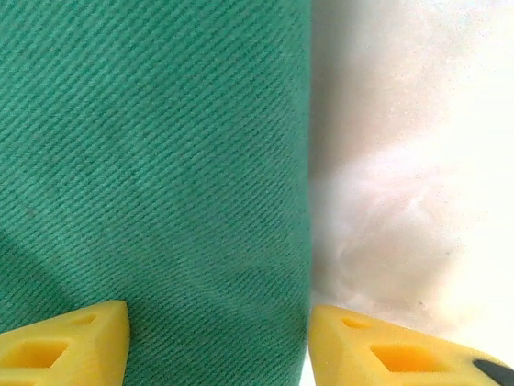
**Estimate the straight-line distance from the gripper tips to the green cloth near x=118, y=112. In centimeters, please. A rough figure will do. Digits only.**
6

